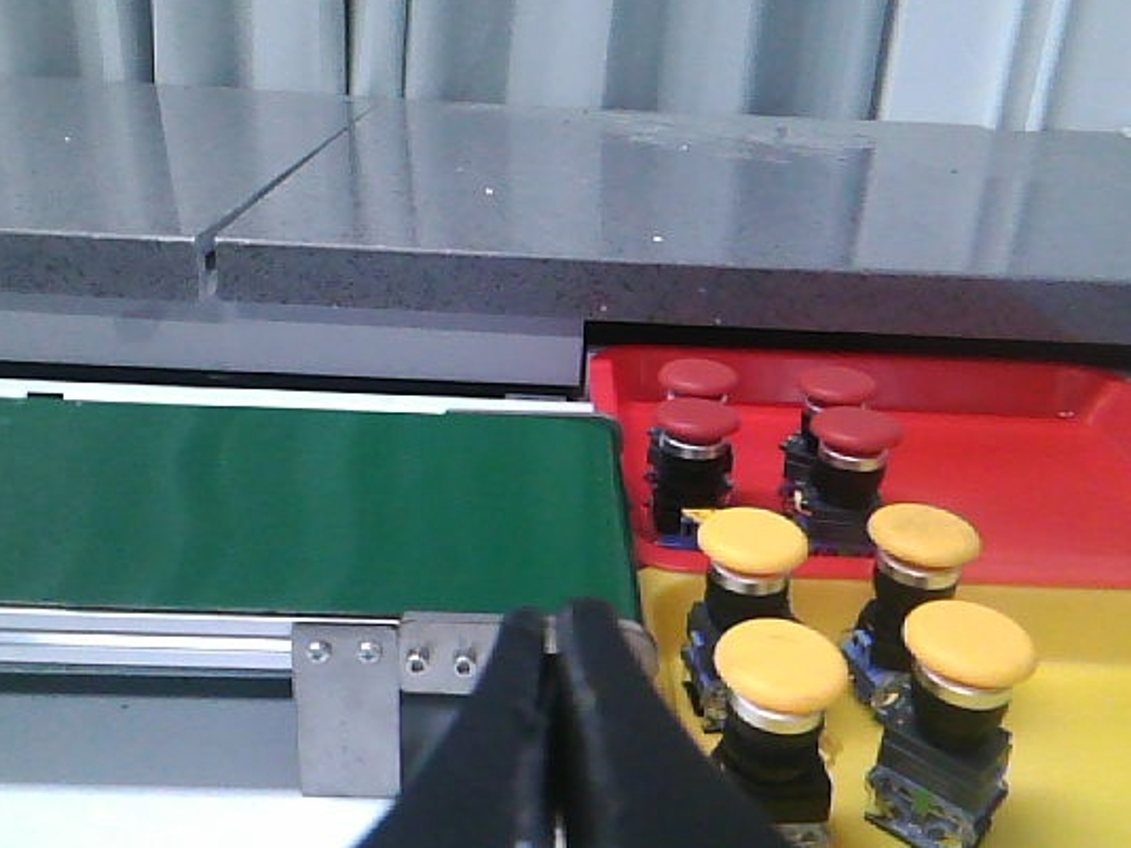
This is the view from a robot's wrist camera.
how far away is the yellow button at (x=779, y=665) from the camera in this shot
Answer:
30.3 centimeters
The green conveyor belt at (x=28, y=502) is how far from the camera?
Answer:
37.9 centimeters
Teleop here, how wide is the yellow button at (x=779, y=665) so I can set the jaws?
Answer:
3.6 centimeters
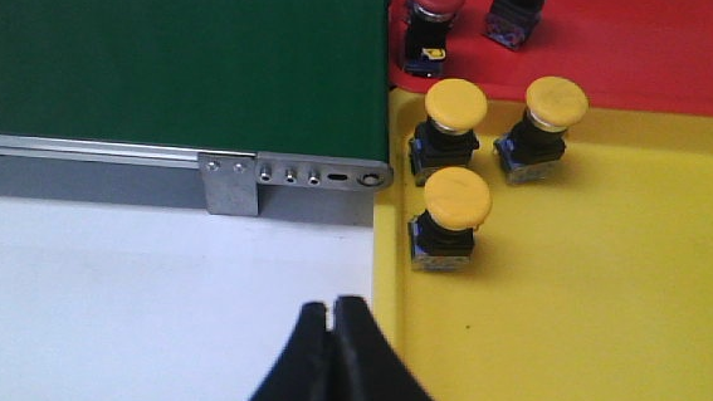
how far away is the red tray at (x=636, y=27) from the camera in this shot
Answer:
52.7 centimeters
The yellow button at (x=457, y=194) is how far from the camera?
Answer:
33.9 centimeters
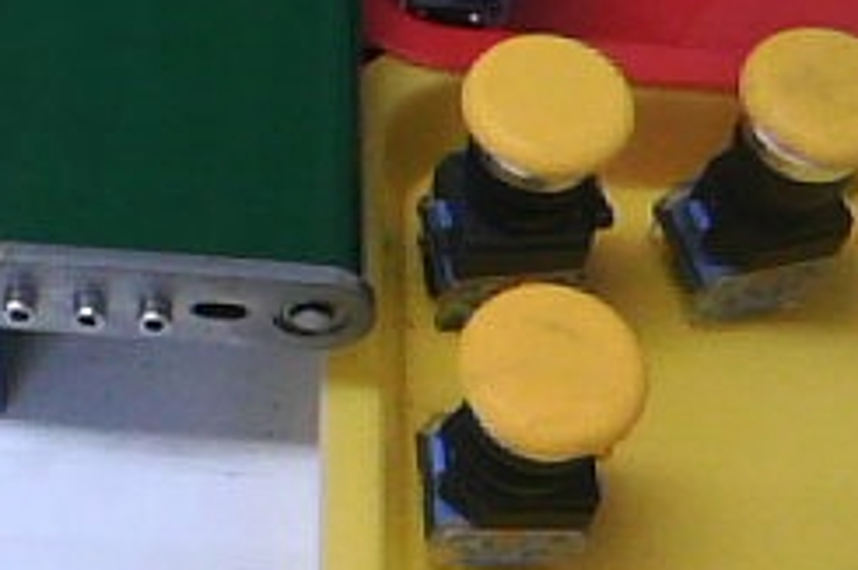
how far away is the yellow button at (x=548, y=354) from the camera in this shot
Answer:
34.0 centimeters
